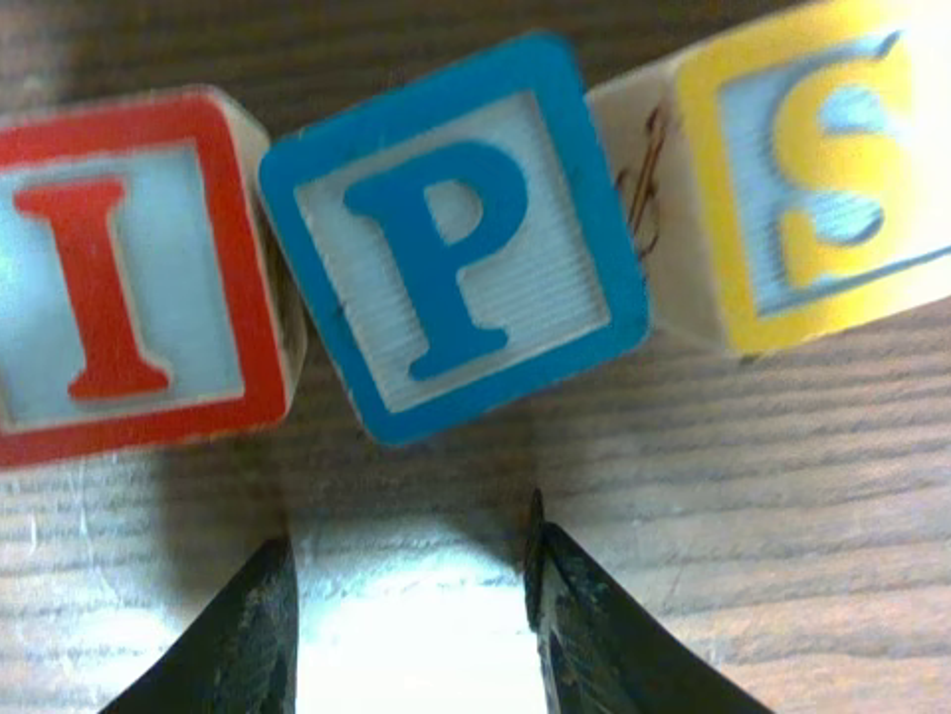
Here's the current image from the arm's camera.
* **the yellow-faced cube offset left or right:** right by 1.5 inches
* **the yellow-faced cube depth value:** 2.3 inches
